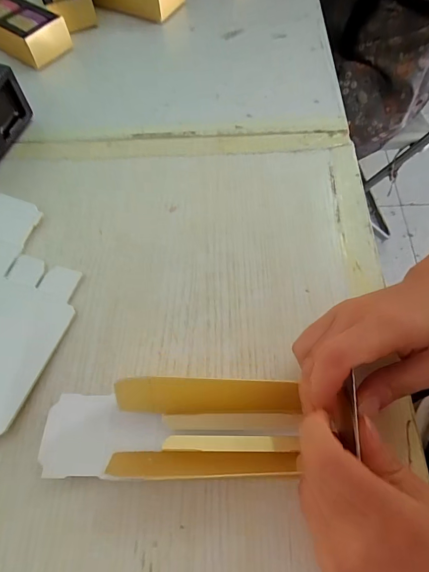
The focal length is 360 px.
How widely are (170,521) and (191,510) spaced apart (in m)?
0.013

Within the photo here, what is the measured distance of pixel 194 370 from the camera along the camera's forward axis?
24.3 centimetres

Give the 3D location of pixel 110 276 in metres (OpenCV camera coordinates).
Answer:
(-0.083, -0.007, 0.287)

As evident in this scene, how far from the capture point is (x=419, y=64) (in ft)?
2.142

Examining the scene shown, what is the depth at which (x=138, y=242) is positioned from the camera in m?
0.303

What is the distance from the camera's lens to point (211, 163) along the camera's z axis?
13.51 inches

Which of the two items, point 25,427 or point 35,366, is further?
point 35,366

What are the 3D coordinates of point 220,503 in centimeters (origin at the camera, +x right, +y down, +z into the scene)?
(0.3, 13.1, 20.5)

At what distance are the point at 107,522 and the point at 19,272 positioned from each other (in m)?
0.197

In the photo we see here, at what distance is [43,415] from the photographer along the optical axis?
23.3 cm

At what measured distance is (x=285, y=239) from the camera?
30.0cm

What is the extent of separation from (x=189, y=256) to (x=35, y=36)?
314 millimetres

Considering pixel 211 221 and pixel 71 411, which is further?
pixel 211 221

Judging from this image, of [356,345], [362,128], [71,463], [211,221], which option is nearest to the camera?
[356,345]

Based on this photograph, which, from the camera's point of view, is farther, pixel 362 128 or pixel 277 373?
pixel 362 128

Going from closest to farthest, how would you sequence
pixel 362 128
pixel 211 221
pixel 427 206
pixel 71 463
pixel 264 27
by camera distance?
pixel 71 463 → pixel 211 221 → pixel 264 27 → pixel 362 128 → pixel 427 206

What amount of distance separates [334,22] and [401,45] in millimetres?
139

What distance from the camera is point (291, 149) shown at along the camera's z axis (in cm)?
35.0

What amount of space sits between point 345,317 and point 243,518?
0.130 m

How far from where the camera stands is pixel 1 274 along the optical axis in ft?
0.944

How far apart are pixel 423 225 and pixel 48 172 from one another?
3.881 feet

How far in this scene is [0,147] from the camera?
0.347 meters

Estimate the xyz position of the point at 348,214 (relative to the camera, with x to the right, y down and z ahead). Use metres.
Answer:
(0.111, -0.058, 0.306)
